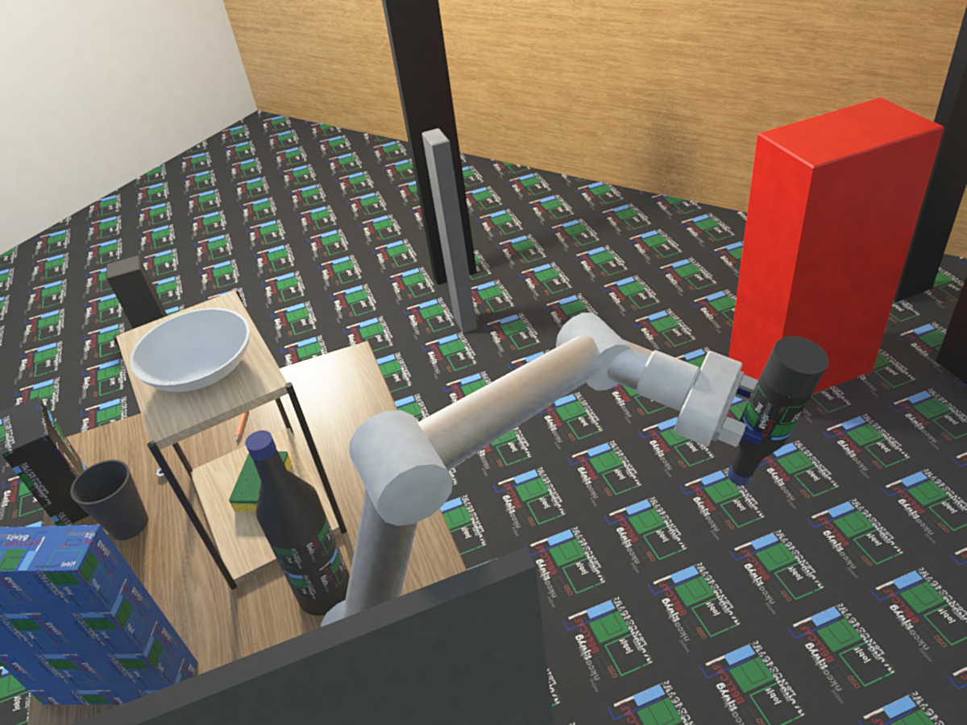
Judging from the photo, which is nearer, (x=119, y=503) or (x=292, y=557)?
(x=292, y=557)

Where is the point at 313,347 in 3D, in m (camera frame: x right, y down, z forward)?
(-0.621, -0.055, 2.855)

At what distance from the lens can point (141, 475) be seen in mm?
1263

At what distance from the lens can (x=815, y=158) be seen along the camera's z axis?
1866 mm

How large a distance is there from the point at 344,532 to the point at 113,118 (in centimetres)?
353.5

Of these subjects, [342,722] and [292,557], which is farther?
[292,557]

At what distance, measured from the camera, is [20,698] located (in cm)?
193.5

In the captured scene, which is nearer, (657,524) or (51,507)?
(51,507)

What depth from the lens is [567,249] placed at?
315.1 cm

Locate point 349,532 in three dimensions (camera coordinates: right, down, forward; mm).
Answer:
(-194, 246, 1131)

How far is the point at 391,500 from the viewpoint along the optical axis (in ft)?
2.216

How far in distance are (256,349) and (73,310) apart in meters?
2.628

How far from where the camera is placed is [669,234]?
3.148 metres

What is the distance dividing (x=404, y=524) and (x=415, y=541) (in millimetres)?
420

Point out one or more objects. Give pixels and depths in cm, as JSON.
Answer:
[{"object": "box", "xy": [82, 620], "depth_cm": 83.5}, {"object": "bottle", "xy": [297, 530], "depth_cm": 91.7}]

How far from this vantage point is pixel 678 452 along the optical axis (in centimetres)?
229.2

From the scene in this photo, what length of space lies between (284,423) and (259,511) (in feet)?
1.235

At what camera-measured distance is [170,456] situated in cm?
128.9
